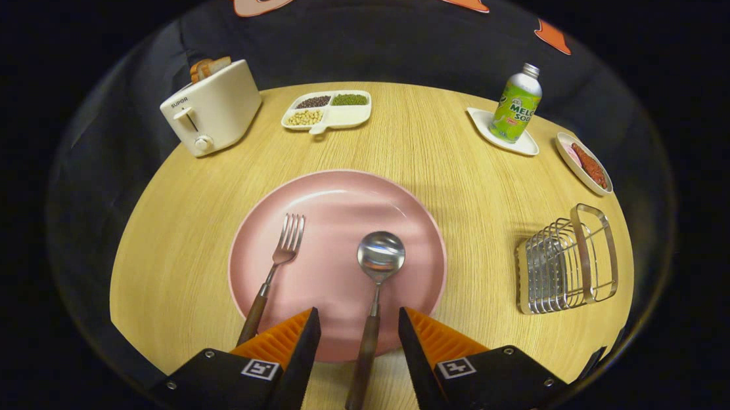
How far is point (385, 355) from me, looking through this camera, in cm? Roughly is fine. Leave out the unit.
15
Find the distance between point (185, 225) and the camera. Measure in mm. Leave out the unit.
238
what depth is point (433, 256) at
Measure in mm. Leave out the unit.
185
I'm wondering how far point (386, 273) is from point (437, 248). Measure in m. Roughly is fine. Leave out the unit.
0.05
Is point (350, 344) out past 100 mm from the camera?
Yes
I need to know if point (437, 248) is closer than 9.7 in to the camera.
Yes
